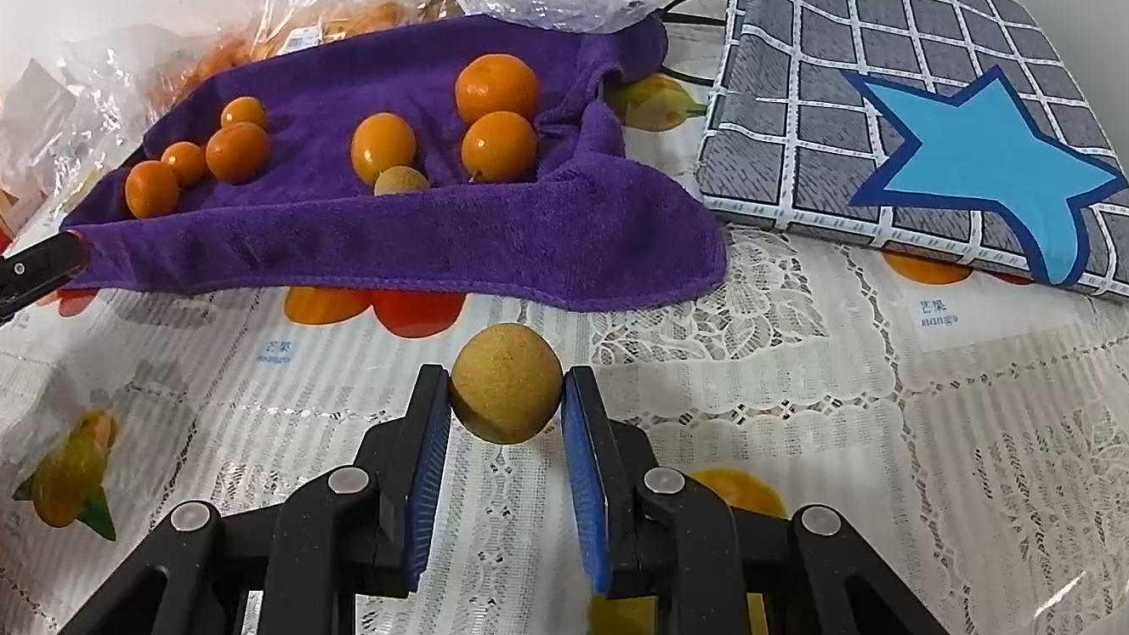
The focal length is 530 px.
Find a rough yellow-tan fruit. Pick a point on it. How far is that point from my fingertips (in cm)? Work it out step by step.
Where the fingertips would meet: at (509, 392), depth ≈ 12.9 cm
Rough yellow-tan fruit: at (507, 382), depth ≈ 11.0 cm
Ahead = object depth - fingertip depth = 11.0 - 12.9 = -1.9 cm
Right of the fingertips ≈ -0.1 cm
Down from the fingertips ≈ -0.8 cm
Total distance = √(ahead² + right² + down²) = √((-1.9)² + (-0.1)² + (-0.8)²) = 2.1 cm
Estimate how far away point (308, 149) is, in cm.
30.4
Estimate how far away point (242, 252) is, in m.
0.21
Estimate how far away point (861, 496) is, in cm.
10.5
